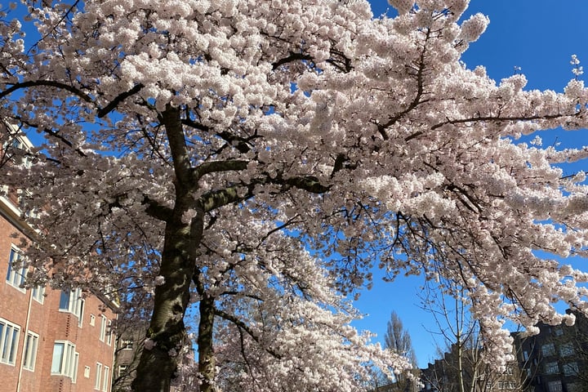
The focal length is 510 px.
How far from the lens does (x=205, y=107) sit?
21.9ft

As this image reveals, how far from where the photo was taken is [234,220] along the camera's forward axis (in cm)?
1160

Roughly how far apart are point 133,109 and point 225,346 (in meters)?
10.6

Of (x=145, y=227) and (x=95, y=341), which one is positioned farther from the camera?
(x=95, y=341)

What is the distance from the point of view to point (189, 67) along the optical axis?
6.57 meters

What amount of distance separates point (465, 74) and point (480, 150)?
991 millimetres

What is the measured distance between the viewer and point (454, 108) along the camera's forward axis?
20.2ft

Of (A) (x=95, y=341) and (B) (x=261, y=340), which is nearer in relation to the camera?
(B) (x=261, y=340)

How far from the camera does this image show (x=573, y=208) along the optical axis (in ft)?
15.8

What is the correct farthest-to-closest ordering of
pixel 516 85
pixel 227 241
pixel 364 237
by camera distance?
pixel 227 241, pixel 364 237, pixel 516 85

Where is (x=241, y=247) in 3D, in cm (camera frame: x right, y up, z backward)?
(-124, -120, -1199)

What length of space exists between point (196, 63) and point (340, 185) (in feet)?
9.17

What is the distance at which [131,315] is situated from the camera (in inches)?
549

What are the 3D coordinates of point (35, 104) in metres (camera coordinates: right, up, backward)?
(-4.64, 1.65, -9.19)

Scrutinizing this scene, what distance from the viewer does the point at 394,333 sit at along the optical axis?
4034cm

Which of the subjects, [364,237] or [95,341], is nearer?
[364,237]

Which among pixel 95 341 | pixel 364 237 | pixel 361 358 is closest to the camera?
pixel 364 237

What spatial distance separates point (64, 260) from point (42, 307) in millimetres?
13126

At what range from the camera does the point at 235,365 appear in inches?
661

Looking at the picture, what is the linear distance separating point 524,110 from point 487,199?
1.36 m

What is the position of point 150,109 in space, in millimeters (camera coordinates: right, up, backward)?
(-2271, 1378, -8102)

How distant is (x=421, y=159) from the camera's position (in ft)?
21.4

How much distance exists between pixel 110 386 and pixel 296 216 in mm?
28865
